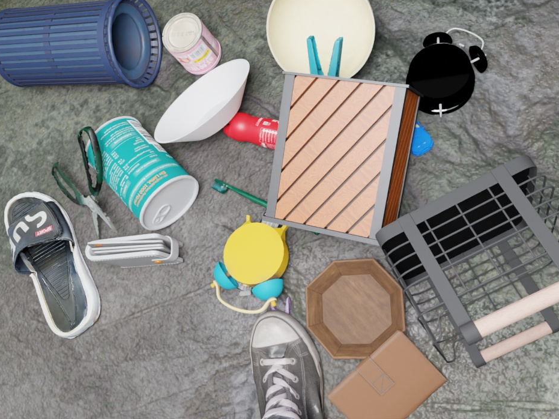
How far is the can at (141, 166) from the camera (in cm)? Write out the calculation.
Edge pixels: (96, 129), (182, 216)
Actual size across the view ~ 17.9 cm
Apparent size = sqrt((182 - 96)**2 + (216 - 129)**2) = 122 px
Focal length ~ 550 px
Distance from the camera = focal length * actual size / apparent size = 550 * 17.9 / 122 = 80.7 cm
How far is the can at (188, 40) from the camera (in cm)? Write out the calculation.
Edge pixels: (169, 20), (215, 67)
Actual size across the view ~ 10.1 cm
Apparent size = sqrt((215 - 169)**2 + (67 - 20)**2) = 66 px
Distance from the camera = focal length * actual size / apparent size = 550 * 10.1 / 66 = 84.2 cm
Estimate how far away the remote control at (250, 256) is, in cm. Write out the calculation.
Edge pixels: (249, 215), (249, 287)
Actual size across the view ~ 10.0 cm
Apparent size = 287 - 215 = 72 px
Distance from the camera = focal length * actual size / apparent size = 550 * 10.0 / 72 = 76.4 cm
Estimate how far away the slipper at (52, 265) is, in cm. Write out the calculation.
Edge pixels: (20, 193), (76, 336)
Actual size across the view ~ 23.9 cm
Apparent size = sqrt((76 - 20)**2 + (336 - 193)**2) = 154 px
Distance from the camera = focal length * actual size / apparent size = 550 * 23.9 / 154 = 85.4 cm
